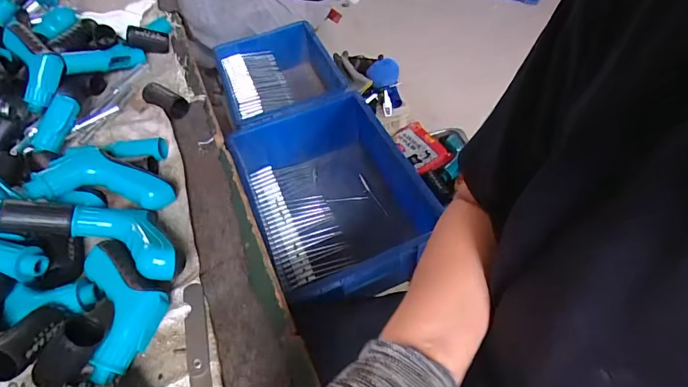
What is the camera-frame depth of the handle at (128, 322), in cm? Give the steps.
Edges: (104, 240), (111, 382)
True size across the view ≈ 13.7 cm
Size in pixels = √((111 − 104)² + (382 − 240)²) = 142 px
Focal length ≈ 410 px
Distance = focal length × true size / size in pixels = 410 × 13.7 / 142 = 39.6 cm
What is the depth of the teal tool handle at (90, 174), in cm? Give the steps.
Edges: (24, 183), (174, 199)
True size across the view ≈ 17.3 cm
Size in pixels = √((174 − 24)² + (199 − 183)²) = 151 px
Distance = focal length × true size / size in pixels = 410 × 17.3 / 151 = 47.0 cm
